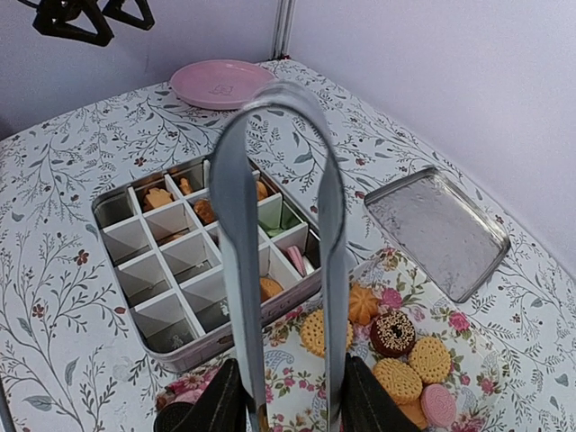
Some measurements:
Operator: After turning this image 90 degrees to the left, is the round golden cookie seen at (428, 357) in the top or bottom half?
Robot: Top
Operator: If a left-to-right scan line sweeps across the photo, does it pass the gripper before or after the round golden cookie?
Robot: Before
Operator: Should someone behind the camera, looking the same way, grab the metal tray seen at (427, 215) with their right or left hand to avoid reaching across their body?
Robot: Right
